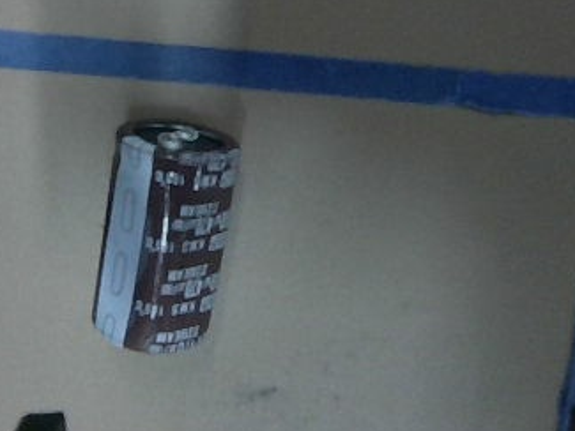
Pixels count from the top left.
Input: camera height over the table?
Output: Around 20.4cm
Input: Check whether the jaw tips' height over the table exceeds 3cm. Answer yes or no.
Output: Yes
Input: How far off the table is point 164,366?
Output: Around 0.0cm
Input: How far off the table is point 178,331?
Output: Around 2.7cm
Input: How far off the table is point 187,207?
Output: Around 2.9cm
